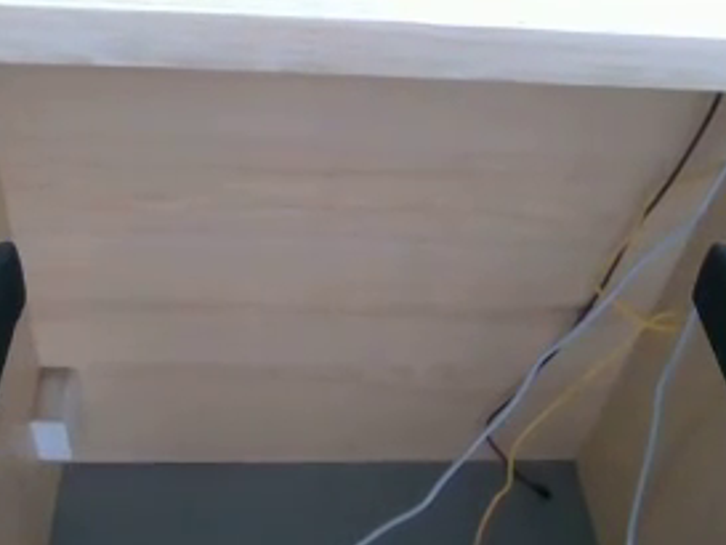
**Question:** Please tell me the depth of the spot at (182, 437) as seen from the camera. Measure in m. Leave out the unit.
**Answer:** 1.163

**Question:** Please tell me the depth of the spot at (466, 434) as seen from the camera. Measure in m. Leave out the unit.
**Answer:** 1.222

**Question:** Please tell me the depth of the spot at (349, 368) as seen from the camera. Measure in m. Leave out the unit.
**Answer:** 1.098

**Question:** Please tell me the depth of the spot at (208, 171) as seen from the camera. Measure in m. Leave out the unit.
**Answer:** 0.861

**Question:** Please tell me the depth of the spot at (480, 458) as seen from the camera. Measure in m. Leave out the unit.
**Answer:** 1.252

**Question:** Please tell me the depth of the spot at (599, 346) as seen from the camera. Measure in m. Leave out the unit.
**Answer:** 1.108

